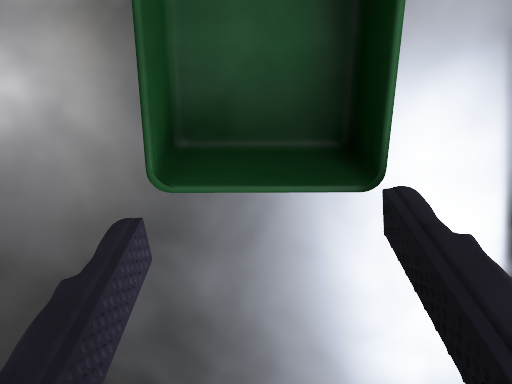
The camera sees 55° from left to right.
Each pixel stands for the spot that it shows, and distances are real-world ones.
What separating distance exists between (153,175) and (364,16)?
0.096 m

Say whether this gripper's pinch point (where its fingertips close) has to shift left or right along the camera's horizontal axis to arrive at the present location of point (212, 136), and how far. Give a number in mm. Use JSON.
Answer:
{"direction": "left", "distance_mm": 20}

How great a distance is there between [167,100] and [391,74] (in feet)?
0.278

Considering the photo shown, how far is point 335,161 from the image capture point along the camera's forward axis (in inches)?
7.37

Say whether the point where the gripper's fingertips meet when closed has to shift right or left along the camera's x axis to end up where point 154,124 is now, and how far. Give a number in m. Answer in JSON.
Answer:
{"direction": "left", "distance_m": 0.036}

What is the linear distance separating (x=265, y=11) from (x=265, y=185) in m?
0.067

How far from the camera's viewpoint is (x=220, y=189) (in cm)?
16.4

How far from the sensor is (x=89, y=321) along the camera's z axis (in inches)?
4.46

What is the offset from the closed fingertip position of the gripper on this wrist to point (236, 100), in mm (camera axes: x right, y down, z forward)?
(-10, -48, 26)

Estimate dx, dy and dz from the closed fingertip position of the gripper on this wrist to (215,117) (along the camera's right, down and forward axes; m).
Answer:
(-0.019, -0.041, 0.028)

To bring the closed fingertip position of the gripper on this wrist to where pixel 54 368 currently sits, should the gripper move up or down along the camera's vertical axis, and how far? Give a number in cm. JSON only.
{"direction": "down", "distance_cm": 2.4}

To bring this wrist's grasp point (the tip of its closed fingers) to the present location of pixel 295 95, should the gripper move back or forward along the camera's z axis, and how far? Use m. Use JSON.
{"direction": "forward", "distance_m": 0.026}

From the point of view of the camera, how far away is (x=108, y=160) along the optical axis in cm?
20.5

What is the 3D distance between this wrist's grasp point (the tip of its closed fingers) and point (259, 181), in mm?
15

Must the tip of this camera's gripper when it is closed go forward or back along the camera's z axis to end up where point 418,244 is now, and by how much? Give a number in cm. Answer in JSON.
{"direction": "back", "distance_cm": 4.2}

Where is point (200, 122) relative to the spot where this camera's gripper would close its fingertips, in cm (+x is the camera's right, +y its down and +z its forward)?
(-2.5, -3.9, 2.9)

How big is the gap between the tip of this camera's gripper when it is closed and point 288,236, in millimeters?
55

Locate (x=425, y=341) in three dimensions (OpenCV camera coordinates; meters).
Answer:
(0.085, 0.075, 0.245)

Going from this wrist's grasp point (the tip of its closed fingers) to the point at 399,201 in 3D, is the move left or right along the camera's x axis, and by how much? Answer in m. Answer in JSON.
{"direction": "right", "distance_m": 0.042}

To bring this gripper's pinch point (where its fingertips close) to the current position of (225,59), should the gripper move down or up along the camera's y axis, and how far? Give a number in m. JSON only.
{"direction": "up", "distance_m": 0.062}
